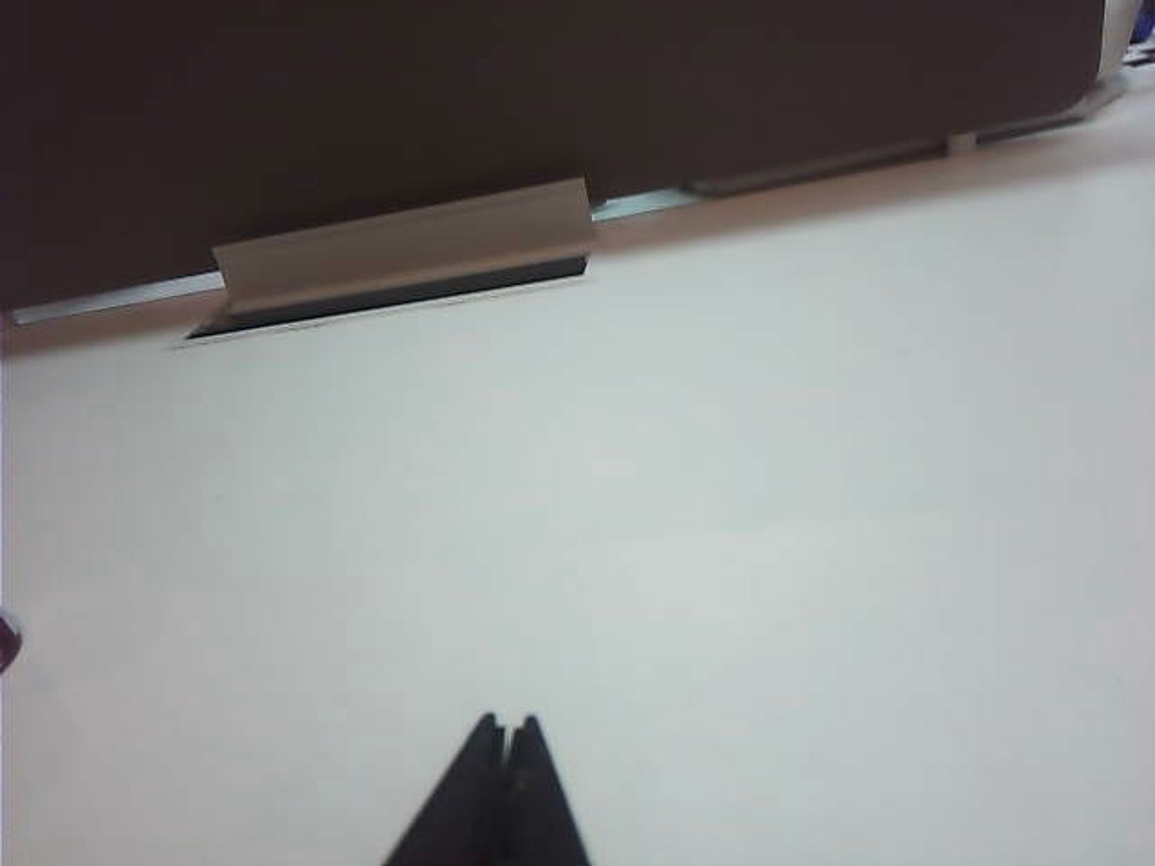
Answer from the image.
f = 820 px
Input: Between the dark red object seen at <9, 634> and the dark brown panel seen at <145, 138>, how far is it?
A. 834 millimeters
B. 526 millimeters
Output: B
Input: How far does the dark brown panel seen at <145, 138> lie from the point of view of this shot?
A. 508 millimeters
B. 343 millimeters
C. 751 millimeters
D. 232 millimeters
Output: C
